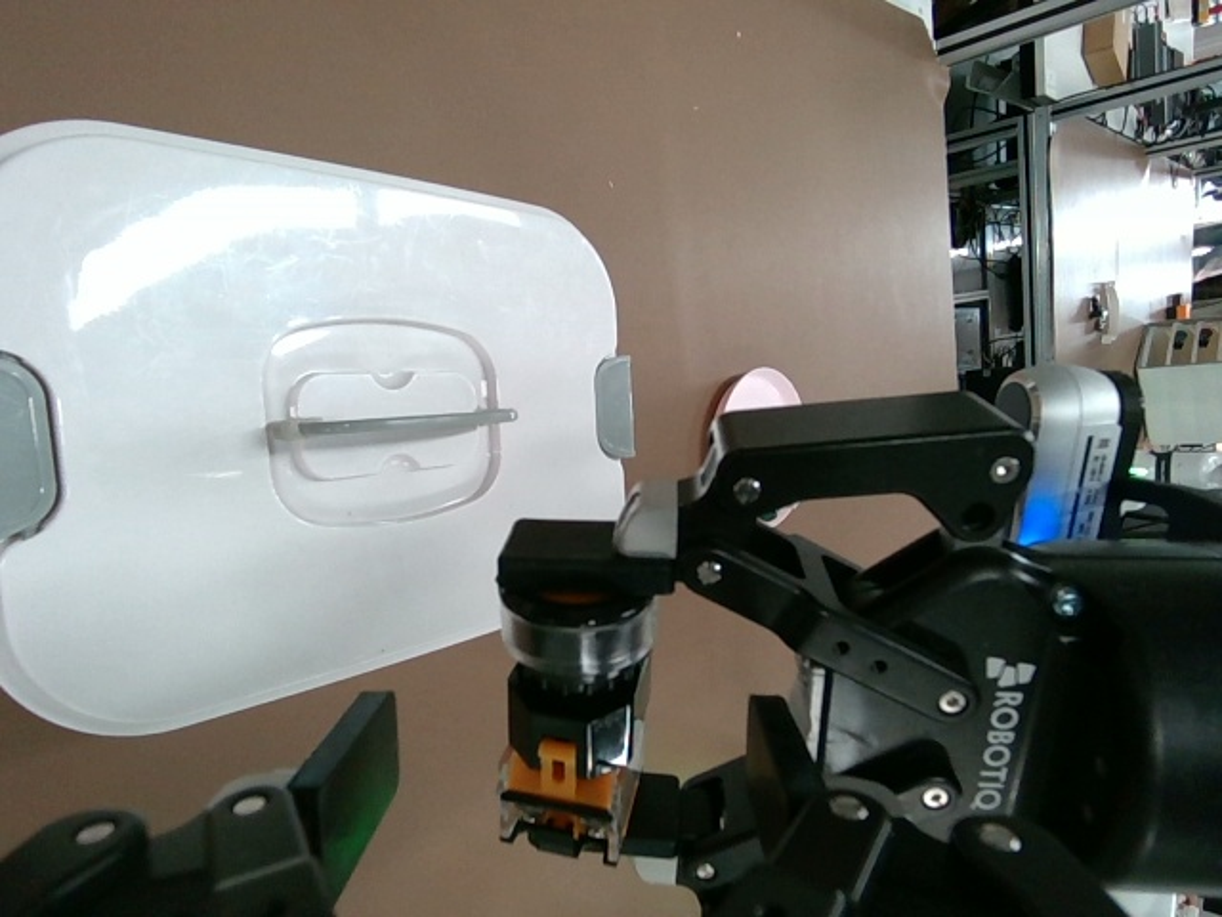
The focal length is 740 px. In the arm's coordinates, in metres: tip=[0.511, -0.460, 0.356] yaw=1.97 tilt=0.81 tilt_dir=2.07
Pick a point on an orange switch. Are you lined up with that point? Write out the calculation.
Orange switch: pixel (568, 711)
Going straight down, the gripper lands at: (570, 746)
Offset right in the image: about -0.011 m
Offset up in the image: about 0.013 m
Image right, in the arm's axes = (cos(yaw), sin(yaw)) = (cos(1.97), sin(1.97)) = (-0.389, 0.921)
Image up, in the arm's axes = (-sin(yaw), cos(yaw)) = (-0.921, -0.389)
Move = offset right * image right + offset up * image up = -0.011 * (-0.389, 0.921) + 0.013 * (-0.921, -0.389) = (-0.008, -0.015) m
Target = tip + move = (0.511, -0.460) + (-0.008, -0.015) = (0.503, -0.475) m
Distance to move = sqrt((-0.008)^2 + (-0.015)^2) = 0.017 m
Lined up (within 0.02 m)? 0.017 < 0.02, so yes
